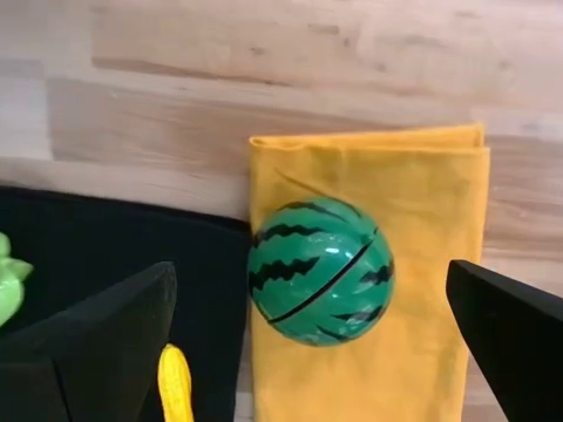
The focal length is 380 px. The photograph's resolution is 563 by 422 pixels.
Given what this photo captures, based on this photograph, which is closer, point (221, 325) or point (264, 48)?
point (264, 48)

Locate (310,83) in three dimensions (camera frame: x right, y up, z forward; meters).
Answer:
(0.013, 0.059, 0.175)

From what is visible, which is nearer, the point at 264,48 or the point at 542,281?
the point at 264,48

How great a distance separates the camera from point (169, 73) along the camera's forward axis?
17.1cm

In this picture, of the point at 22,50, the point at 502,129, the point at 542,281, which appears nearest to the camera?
the point at 22,50

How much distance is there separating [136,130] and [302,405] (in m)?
0.17

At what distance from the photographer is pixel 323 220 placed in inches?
5.69

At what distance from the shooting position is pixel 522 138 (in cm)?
18.8

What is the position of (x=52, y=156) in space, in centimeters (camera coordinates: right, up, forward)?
(-11.0, 2.6, 18.1)

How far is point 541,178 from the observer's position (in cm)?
19.5

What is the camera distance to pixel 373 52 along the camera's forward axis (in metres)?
0.17

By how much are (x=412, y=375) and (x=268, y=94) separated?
0.17m

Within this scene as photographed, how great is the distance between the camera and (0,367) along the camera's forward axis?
0.161 feet

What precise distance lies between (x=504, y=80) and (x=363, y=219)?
4.03 inches

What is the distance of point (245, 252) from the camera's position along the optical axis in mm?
189

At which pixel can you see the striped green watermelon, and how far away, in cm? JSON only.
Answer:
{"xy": [320, 270], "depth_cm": 13.5}

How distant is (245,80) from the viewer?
0.17 meters

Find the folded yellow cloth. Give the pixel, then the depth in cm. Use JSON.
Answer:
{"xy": [414, 199], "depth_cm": 18.7}

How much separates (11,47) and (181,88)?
0.246ft
